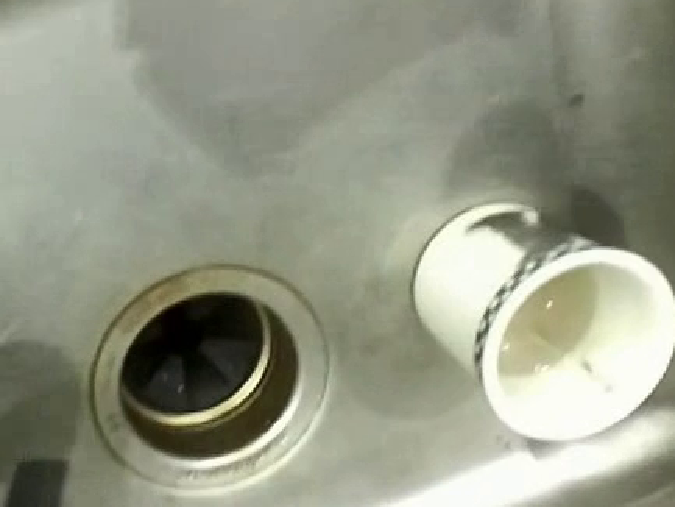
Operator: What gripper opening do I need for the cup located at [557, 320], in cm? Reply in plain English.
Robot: The cup located at [557, 320] is approximately 11.5 cm in width.
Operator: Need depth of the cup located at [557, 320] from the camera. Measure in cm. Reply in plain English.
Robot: In this image, the depth of the cup located at [557, 320] is roughly 49.1 cm.
